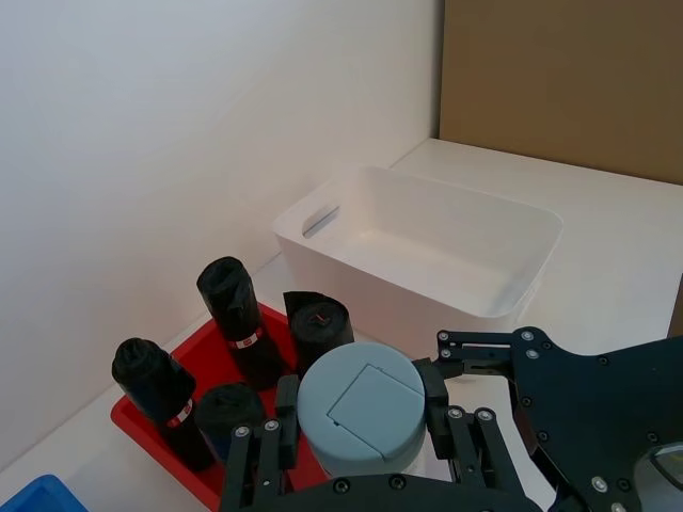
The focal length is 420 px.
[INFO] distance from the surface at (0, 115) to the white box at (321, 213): 361 mm
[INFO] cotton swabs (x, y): cotton swabs not visible
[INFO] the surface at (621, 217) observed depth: 648 mm
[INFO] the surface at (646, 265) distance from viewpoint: 560 mm
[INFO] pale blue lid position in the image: (368, 410)
